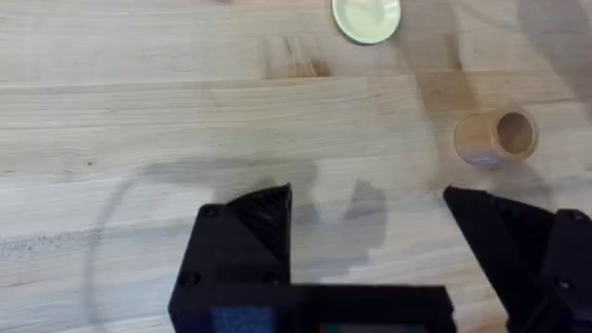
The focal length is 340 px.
Along the camera's viewing axis, pixel (497, 78) is 414 mm out.
Along the camera's viewing axis, the container near (495, 138) is 346 mm out.
Along the camera's viewing axis, pixel (499, 178) is 410 mm out.
Along the camera's viewing axis, pixel (431, 46) is 398 mm out.
Along the camera's viewing axis, pixel (104, 96) is 327 mm out.
Along the camera's viewing axis, pixel (422, 87) is 394 mm out.
Pixel (98, 248) sits 322 mm from the camera.
In this image, the depth of pixel (143, 312) is roughly 328 mm.
